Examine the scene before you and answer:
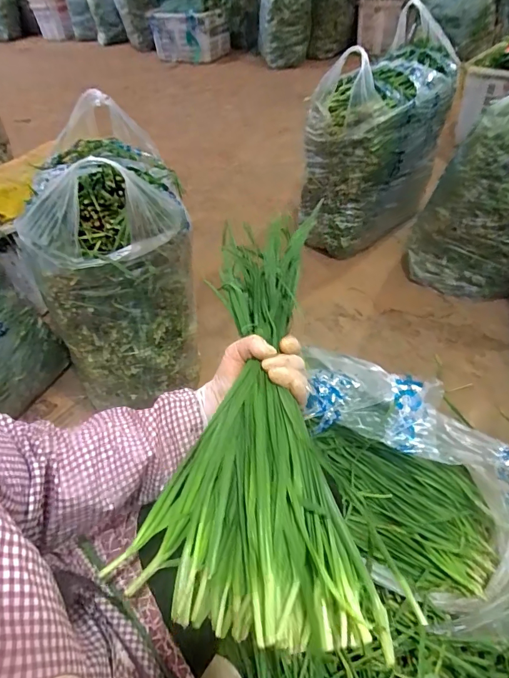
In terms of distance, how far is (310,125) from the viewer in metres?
1.38

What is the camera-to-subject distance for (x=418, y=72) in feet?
4.45

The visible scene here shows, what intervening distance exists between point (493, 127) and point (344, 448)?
2.962ft

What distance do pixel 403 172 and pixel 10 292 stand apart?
1.30 metres

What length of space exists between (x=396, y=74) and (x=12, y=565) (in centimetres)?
159.5

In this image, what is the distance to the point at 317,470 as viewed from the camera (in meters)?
0.38

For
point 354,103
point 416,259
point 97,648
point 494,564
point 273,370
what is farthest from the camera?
point 416,259

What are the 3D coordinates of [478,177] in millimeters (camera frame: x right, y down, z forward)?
(615, -445, 1185)

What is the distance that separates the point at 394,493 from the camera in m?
0.77

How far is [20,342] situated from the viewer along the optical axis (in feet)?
3.38

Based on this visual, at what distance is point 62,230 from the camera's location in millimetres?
787

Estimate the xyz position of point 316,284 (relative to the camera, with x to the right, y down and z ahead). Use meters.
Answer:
(0.238, -0.210, 1.635)

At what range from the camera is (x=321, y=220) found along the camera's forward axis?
4.970ft

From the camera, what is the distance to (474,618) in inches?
25.42

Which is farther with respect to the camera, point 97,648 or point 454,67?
point 454,67

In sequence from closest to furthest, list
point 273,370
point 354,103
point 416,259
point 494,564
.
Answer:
point 273,370 → point 494,564 → point 354,103 → point 416,259

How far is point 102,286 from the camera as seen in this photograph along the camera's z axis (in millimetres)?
851

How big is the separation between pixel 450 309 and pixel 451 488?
76.6cm

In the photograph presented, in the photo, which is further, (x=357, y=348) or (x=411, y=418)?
(x=357, y=348)

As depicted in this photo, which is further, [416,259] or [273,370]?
[416,259]

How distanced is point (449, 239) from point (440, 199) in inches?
5.31

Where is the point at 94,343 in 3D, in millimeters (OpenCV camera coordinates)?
(-369, 11, 938)

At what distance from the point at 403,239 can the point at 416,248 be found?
0.49 metres
